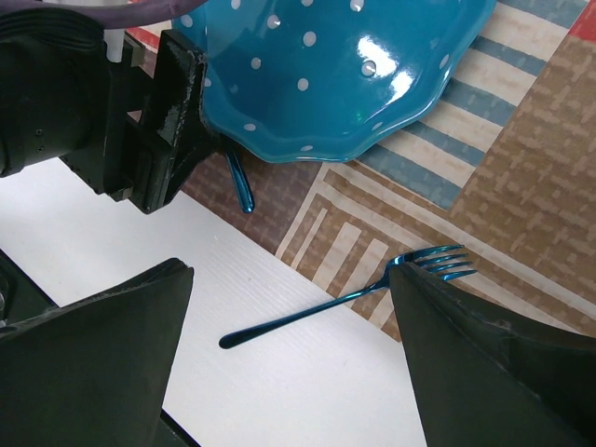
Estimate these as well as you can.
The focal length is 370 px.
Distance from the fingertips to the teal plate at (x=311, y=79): 13 cm.
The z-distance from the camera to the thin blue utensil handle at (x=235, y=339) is 30 cm.
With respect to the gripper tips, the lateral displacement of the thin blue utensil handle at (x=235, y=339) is 5 cm to the left.
